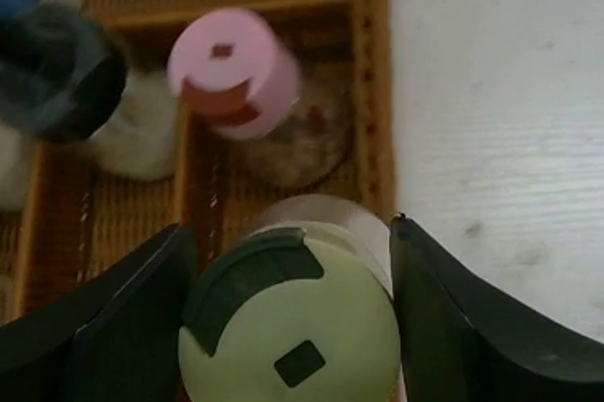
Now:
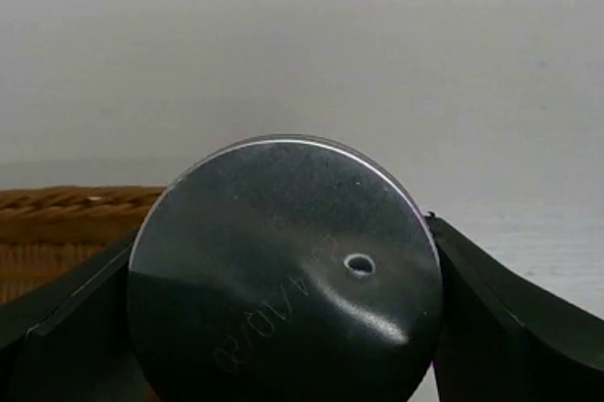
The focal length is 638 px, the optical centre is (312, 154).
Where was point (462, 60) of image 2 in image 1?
out of view
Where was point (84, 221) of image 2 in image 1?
out of view
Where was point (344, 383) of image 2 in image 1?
moved
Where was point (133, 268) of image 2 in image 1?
on the gripper
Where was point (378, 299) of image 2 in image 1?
moved
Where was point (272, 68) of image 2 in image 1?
out of view
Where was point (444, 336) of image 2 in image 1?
on the gripper
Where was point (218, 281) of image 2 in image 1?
moved
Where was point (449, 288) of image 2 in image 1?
on the gripper
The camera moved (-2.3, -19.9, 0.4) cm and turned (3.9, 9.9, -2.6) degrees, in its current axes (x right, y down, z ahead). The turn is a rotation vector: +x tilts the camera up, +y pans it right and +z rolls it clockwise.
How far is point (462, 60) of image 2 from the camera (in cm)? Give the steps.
In image 1: out of view, so can't triangulate
Depth by eye ≈ 43.6 cm
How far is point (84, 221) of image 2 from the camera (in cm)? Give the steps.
In image 1: out of view, so can't triangulate
Depth by eye ≈ 37.0 cm
